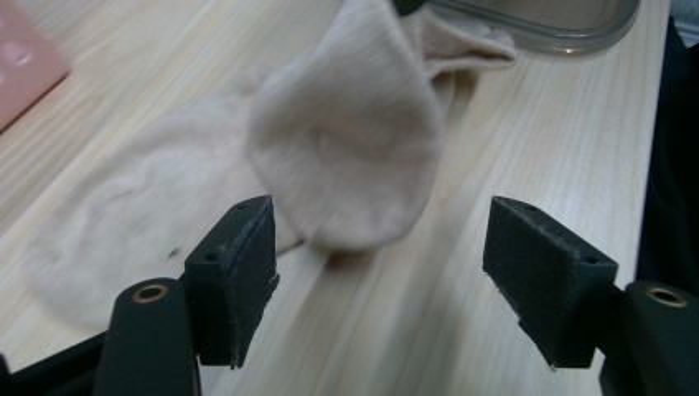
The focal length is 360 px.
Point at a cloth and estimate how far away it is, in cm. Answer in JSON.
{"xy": [200, 159], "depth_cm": 15.2}
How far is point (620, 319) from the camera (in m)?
0.06
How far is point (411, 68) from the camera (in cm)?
9.2
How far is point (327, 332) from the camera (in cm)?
11.9
